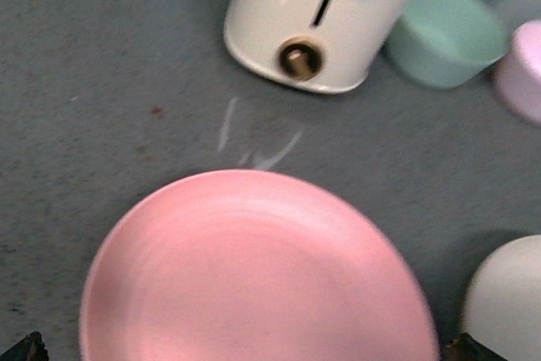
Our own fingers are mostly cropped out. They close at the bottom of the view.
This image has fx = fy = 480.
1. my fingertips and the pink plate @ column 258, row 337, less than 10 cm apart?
No
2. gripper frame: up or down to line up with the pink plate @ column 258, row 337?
Down
